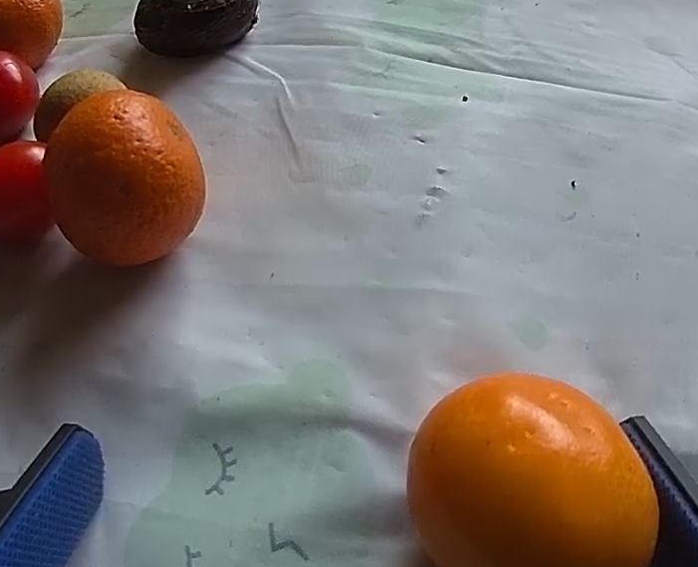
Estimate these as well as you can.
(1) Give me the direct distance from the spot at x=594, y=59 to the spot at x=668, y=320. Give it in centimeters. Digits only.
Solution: 9.8
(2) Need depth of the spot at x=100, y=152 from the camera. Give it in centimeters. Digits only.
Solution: 11.5
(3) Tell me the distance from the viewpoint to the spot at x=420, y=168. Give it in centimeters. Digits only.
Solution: 15.3
